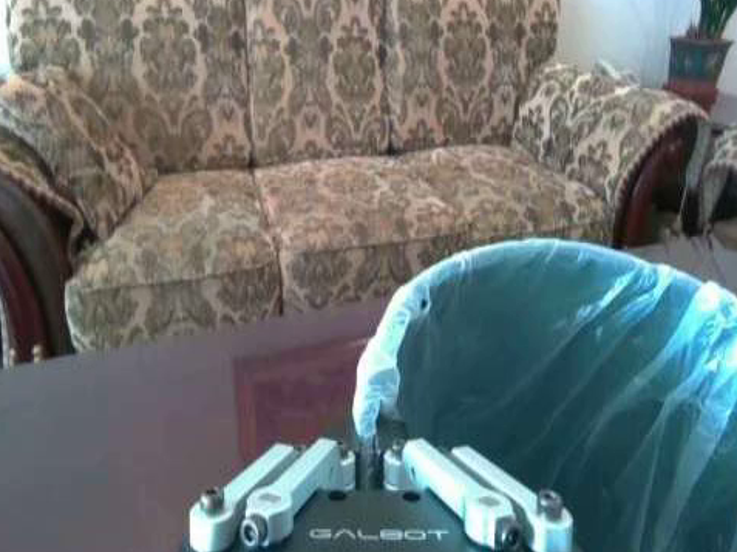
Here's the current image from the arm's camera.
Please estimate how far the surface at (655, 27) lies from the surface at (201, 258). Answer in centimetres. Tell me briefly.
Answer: My estimate is 250 centimetres.
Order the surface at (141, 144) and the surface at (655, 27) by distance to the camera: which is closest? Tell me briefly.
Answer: The surface at (141, 144) sits closer.
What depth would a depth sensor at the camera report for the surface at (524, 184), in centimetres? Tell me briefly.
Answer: It's 165 centimetres away.
